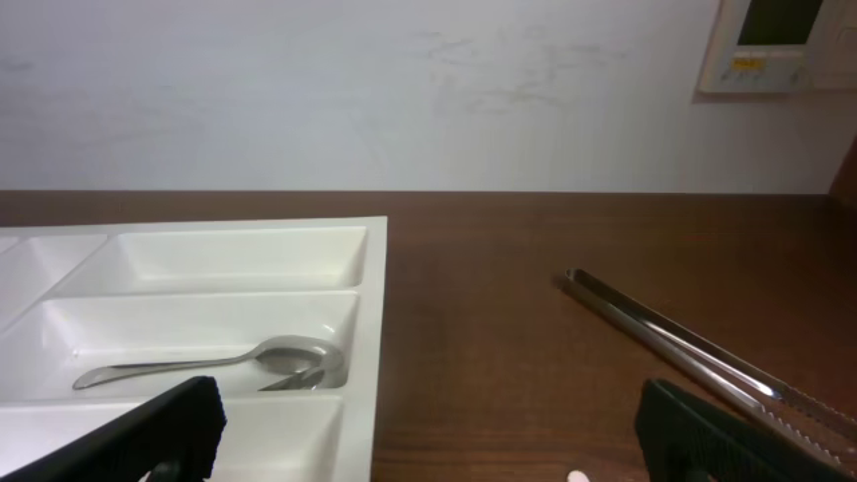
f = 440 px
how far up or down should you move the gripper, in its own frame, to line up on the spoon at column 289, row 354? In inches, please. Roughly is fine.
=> down 6
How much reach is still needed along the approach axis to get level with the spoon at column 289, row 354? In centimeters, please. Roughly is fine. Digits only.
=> 19
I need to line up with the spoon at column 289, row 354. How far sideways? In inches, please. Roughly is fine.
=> left 4
